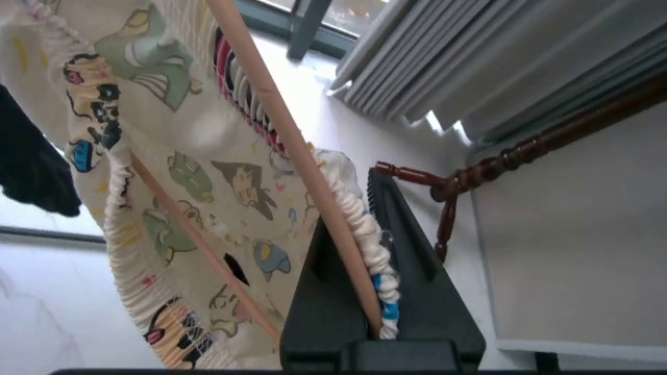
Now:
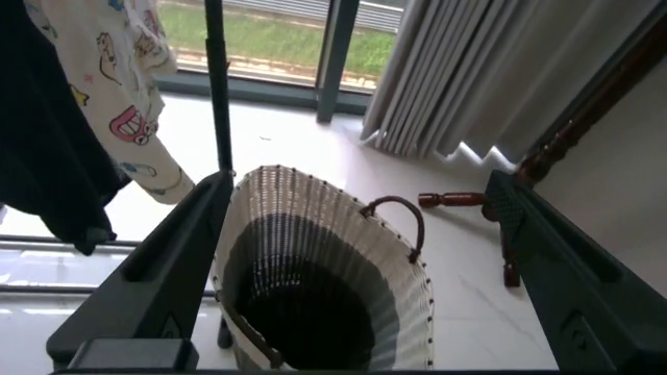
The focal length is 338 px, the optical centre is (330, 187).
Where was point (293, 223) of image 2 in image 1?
hidden
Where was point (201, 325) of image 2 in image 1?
hidden
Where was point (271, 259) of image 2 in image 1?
hidden
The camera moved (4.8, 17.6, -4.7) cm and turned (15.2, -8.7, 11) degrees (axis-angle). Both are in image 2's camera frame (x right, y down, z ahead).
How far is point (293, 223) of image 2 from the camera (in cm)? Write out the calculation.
Match in image 1: hidden, so can't triangulate
Estimated depth ≈ 93.6 cm
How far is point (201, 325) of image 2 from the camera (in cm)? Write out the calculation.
Match in image 1: hidden, so can't triangulate
Estimated depth ≈ 102.7 cm
